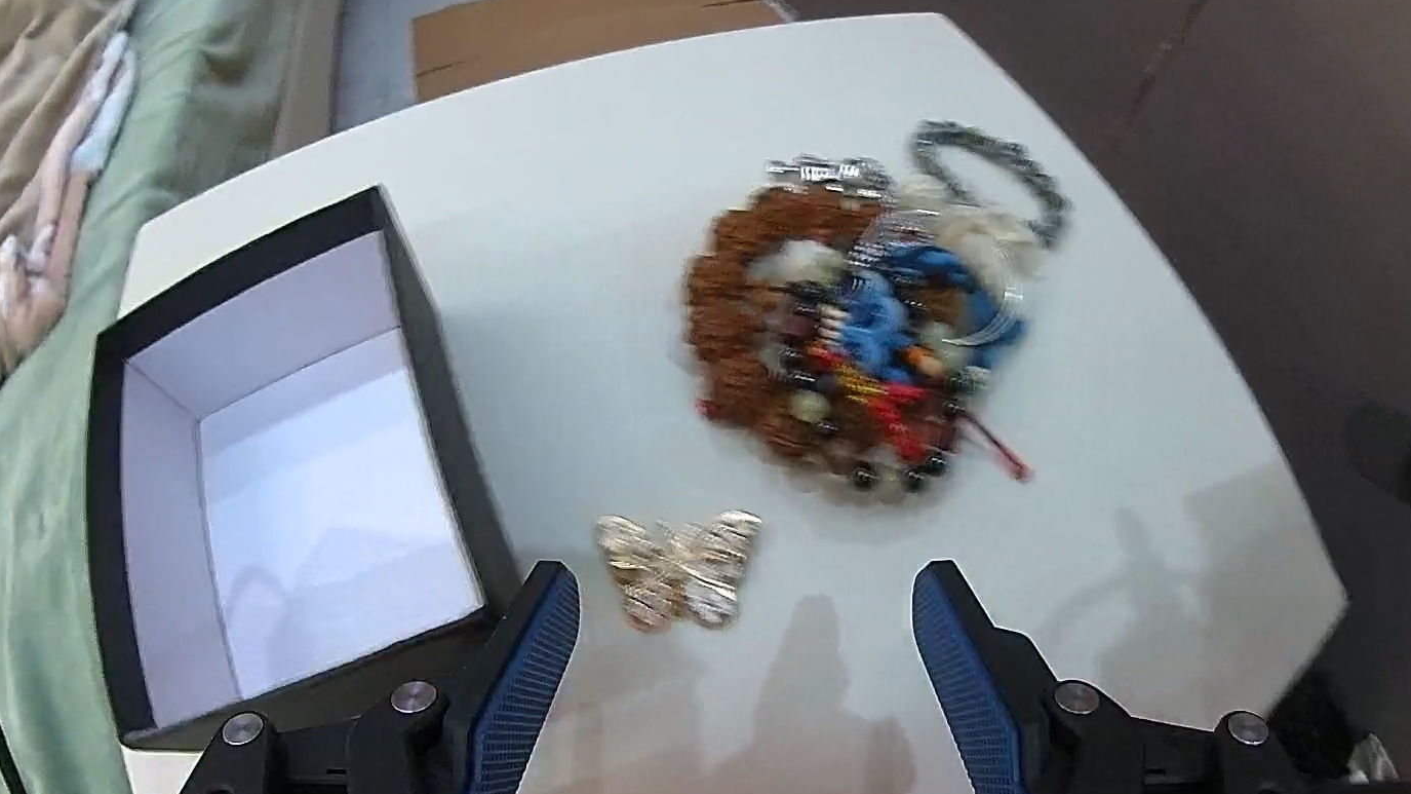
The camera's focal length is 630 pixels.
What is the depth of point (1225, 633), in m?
0.16
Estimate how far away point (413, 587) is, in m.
0.15
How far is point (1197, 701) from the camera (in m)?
0.15
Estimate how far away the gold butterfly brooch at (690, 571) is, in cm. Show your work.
True span ≈ 3.6 cm
Edges: (609, 574), (746, 569)
Apparent span = √((746 − 609)² + (574 − 569)²) = 137 px
Distance = focal length × true span ÷ apparent span = 630 × 3.6 ÷ 137 = 16.6 cm
